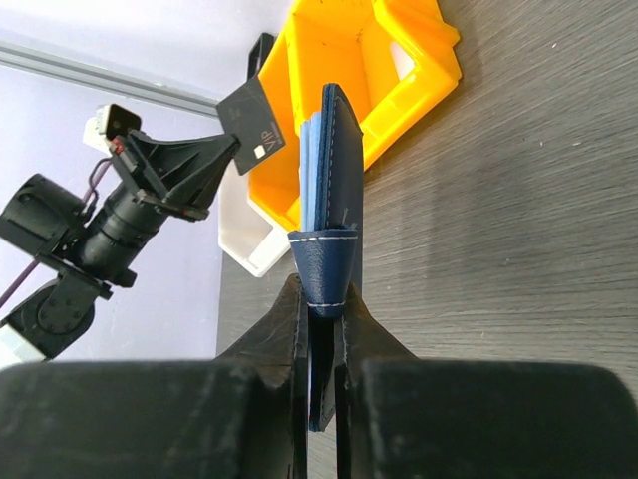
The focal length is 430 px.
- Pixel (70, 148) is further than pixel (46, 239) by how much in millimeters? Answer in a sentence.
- The depth of pixel (70, 148) minus the depth of pixel (46, 239) comes out to 374 millimeters.
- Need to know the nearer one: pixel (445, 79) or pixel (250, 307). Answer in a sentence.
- Out of pixel (445, 79) and pixel (250, 307), closest to the camera is pixel (445, 79).
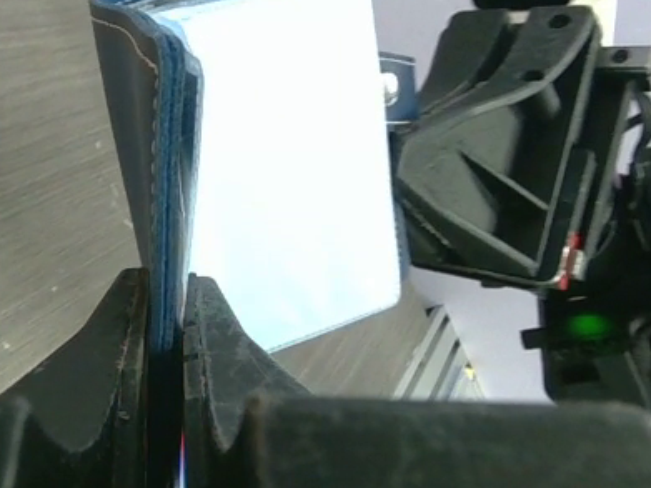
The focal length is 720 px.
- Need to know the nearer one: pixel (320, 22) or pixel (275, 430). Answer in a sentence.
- Out of pixel (320, 22) and pixel (275, 430), closest to the camera is pixel (275, 430).
